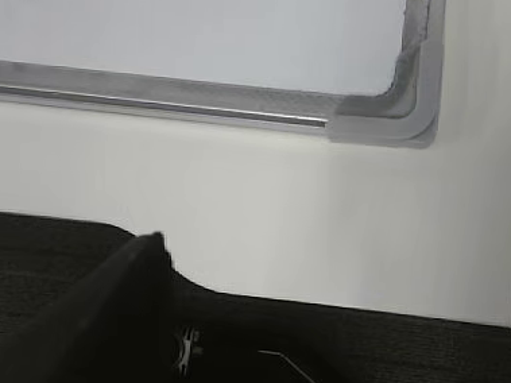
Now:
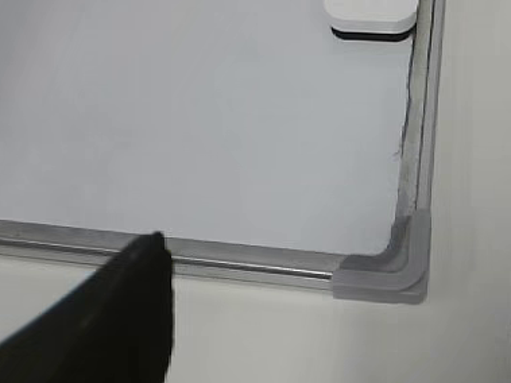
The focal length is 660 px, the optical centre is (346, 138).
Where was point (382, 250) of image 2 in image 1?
[385, 89]
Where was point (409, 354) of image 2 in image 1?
[415, 205]
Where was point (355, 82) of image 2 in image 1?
out of view
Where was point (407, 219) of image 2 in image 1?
[416, 50]
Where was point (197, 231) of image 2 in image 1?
[167, 65]
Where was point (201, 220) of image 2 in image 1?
[170, 52]
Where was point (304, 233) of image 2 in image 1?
[293, 68]
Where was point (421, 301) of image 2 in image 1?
[430, 144]
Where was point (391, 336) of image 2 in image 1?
[396, 185]
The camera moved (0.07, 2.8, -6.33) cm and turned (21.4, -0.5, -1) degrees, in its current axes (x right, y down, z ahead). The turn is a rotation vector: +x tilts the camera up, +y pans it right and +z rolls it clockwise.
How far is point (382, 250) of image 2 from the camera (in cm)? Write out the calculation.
In image 1: (385, 89)
Lens distortion: small
Corrected for the turn = (385, 89) rotated by (-21.4, 0.5, 1) degrees = (391, 343)
Shift in y = 343 − 250 = 93 px
Pixels from centre = 343 − 138 = 205 px
Depth = (focal length × move down − pixels from centre × move ahead) / shift = (660 × 2.8 − 205 × (-6.33)) / 93 = (1848 − (-1297.65)) / 93 = 3145.65 / 93 = 33.8 cm
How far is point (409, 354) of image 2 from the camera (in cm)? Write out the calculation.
In image 1: (415, 205)
Lens distortion: small
Corrected for the turn = (415, 205) rotated by (-21.4, 0.5, 1) degrees = (426, 479)
Shift in y = 479 − 354 = 125 px
Pixels from centre = 479 − 138 = 341 px
Depth = (focal length × move down − pixels from centre × move ahead) / shift = (660 × 2.8 − 341 × (-6.33)) / 125 = (1848 − (-2158.53)) / 125 = 4006.53 / 125 = 32.1 cm
